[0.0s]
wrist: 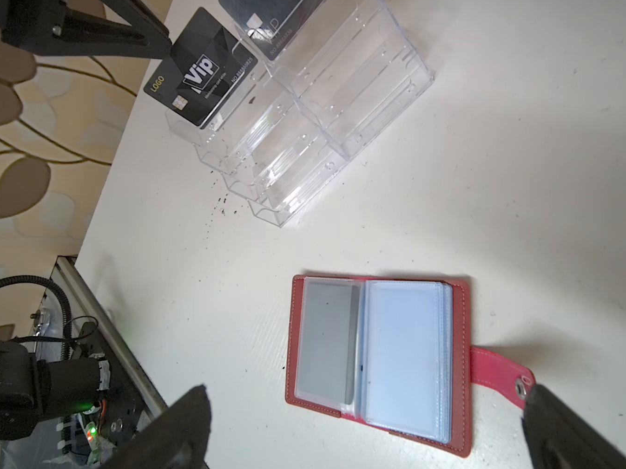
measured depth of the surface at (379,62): 28cm
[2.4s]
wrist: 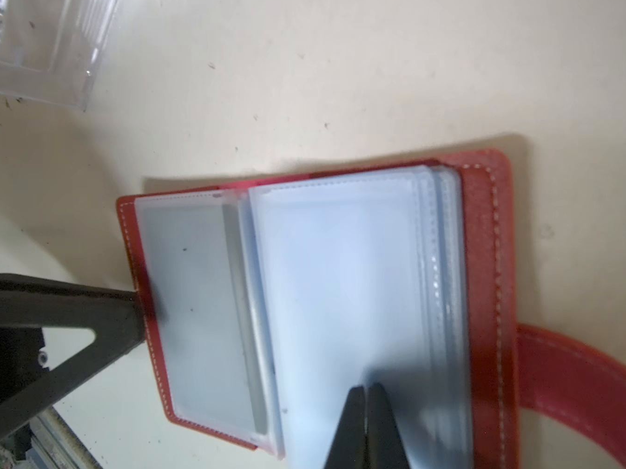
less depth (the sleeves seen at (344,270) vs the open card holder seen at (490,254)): the open card holder
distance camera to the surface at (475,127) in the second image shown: 7cm
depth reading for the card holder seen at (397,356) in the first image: 22cm
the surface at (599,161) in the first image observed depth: 17cm
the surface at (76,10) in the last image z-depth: 15cm
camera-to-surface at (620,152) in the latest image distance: 5cm
